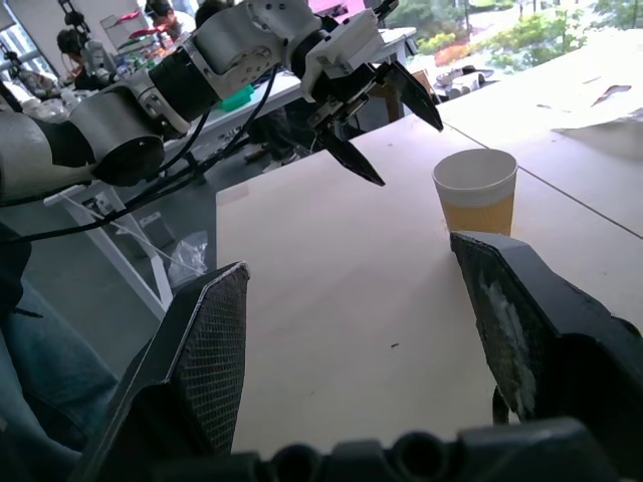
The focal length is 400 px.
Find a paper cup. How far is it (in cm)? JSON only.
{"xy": [474, 180], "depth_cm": 40.0}
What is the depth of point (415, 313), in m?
0.355
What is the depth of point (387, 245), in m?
0.448
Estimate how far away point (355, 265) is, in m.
0.433
